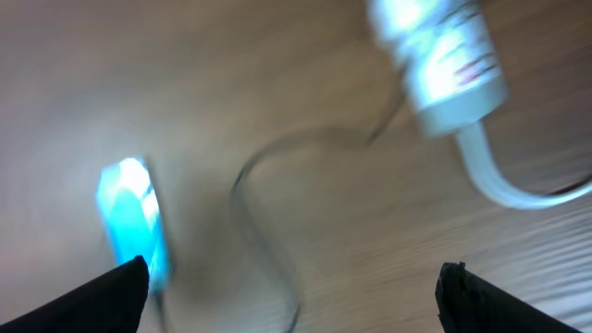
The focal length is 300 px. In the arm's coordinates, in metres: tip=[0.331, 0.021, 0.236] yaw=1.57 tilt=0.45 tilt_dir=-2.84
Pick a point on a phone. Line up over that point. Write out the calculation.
Phone: pixel (126, 194)
Spot straight below the gripper: (325, 196)
Gap right in the picture ≈ -0.247 m
Gap up in the picture ≈ -0.003 m
Picture right, in the arm's axes = (cos(yaw), sin(yaw)) = (cos(1.57), sin(1.57)) = (0.001, 1.000)
Picture up, in the arm's axes = (-sin(yaw), cos(yaw)) = (-1.000, 0.001)
Move = gap right × picture right + gap up × picture up = -0.247 × (0.001, 1.000) + (-0.003) × (-1.000, 0.001) = (0.003, -0.247) m
Goal = tip + move = (0.331, 0.021) + (0.003, -0.247) = (0.334, -0.226) m
Distance to move = √(0.003² + (-0.247)²) = 0.247 m
Lined up before the move (within 0.02 m)? 0.247 ≥ 0.02, so no
